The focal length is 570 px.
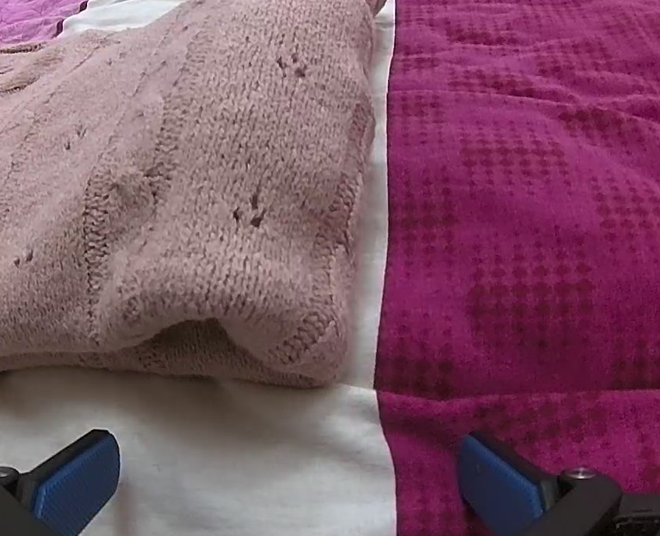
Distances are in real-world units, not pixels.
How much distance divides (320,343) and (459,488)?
0.053 metres

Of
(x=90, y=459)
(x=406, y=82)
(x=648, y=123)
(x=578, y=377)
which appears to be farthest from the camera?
(x=406, y=82)

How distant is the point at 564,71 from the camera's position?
248 mm

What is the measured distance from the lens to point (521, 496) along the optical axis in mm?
95

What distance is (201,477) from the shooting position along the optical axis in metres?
0.156

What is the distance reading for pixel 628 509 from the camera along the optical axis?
8.0cm

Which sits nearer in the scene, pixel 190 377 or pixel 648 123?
pixel 190 377

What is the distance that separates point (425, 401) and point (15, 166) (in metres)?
0.172

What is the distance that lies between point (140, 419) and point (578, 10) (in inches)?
11.86

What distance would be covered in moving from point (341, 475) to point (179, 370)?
0.059m

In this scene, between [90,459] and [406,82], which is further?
[406,82]

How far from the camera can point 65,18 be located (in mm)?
479

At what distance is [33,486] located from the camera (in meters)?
0.085

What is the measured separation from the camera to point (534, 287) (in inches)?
6.79

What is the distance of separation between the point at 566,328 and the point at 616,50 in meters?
0.169

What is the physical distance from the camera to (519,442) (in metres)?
0.148

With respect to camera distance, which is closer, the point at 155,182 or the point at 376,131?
the point at 155,182

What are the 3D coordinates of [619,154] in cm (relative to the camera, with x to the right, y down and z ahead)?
(11.3, -4.5, 20.3)

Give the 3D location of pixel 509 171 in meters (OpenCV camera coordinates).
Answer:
(0.065, -0.035, 0.202)

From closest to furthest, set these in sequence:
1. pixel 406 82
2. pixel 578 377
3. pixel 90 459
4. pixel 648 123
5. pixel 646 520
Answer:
1. pixel 646 520
2. pixel 90 459
3. pixel 578 377
4. pixel 648 123
5. pixel 406 82

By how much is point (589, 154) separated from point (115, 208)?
0.554 feet

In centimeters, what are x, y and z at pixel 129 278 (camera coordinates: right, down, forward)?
(-5.3, 0.2, 14.8)

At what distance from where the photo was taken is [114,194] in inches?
6.31
